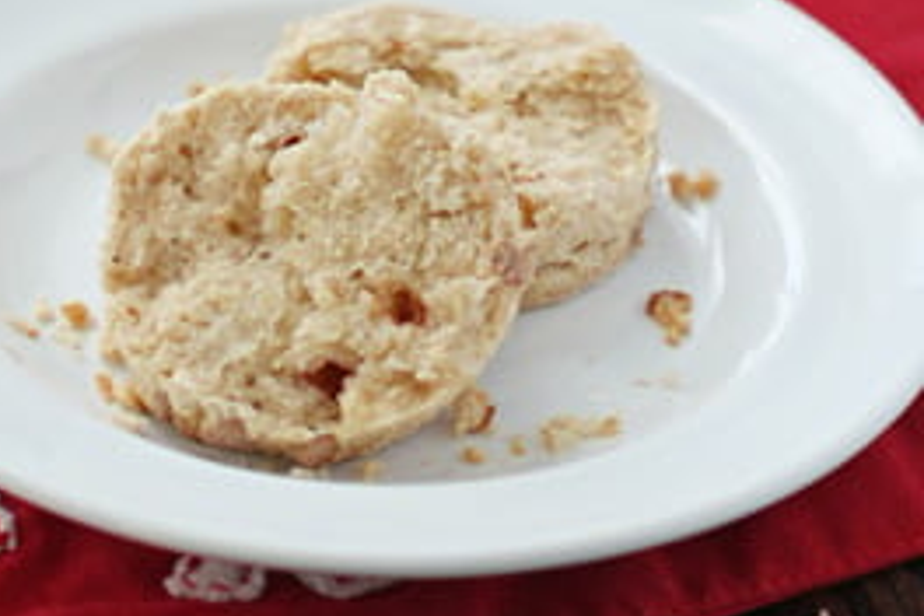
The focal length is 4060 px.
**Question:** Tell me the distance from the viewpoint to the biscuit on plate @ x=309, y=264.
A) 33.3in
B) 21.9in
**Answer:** B

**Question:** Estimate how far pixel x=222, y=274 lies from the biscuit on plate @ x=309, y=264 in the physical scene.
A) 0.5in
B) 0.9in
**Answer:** A

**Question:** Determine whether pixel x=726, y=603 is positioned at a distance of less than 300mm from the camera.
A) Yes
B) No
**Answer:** B

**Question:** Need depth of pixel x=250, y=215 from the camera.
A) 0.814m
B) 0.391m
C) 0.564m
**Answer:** C

